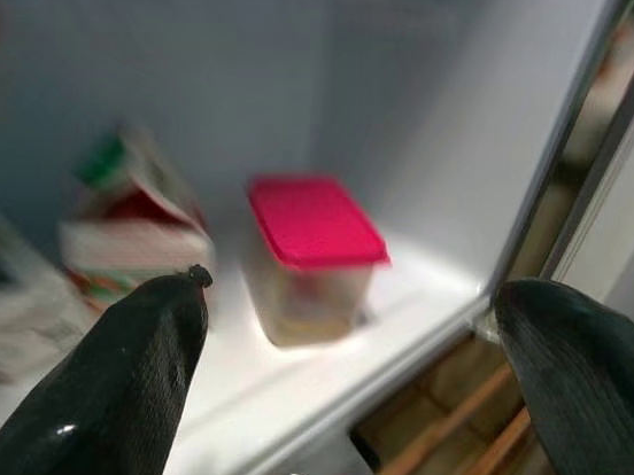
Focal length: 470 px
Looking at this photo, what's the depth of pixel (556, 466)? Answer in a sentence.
Pixel (556, 466) appears at a camera distance of 7.7 cm.
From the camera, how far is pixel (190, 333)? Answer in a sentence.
The distance between the camera and pixel (190, 333) comes out to 8.7 cm.
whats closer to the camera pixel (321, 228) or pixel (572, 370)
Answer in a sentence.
In the depth comparison of pixel (321, 228) and pixel (572, 370), the closer one is pixel (572, 370).
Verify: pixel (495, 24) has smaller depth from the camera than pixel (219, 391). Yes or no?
No
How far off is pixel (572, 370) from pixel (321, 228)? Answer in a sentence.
Going straight from pixel (321, 228) to pixel (572, 370) covers 19.0 cm.
